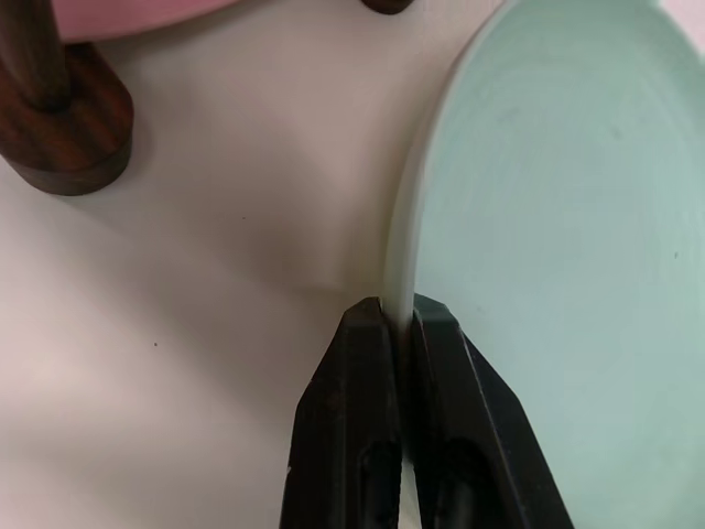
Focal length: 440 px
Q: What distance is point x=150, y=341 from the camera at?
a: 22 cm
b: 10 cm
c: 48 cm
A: b
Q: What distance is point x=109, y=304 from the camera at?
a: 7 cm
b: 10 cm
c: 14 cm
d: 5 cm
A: b
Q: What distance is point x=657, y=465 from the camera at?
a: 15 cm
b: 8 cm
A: a
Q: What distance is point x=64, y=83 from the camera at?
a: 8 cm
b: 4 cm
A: a
